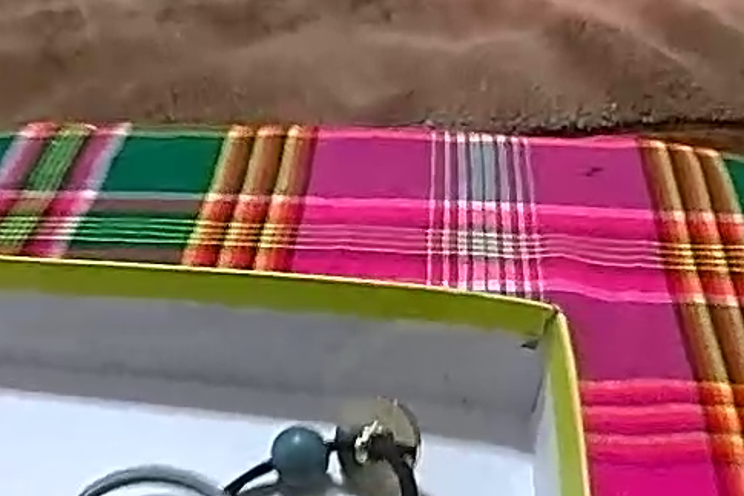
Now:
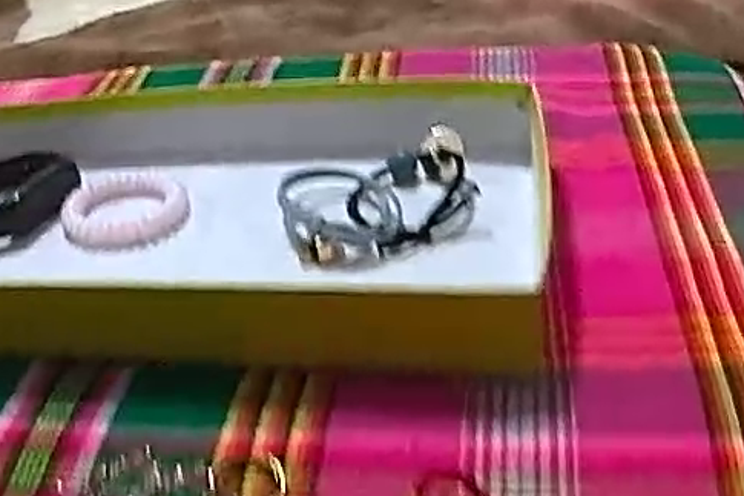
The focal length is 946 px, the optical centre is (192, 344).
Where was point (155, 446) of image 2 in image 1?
out of view
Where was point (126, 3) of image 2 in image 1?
out of view
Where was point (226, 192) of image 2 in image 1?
out of view
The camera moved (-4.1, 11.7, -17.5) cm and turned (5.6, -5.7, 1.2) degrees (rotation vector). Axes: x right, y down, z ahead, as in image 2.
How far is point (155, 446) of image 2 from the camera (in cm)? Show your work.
Same point in image 1: out of view, so can't triangulate
Depth by eye ≈ 28.3 cm
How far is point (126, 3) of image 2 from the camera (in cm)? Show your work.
Same point in image 1: out of view, so can't triangulate
Depth by eye ≈ 84.1 cm
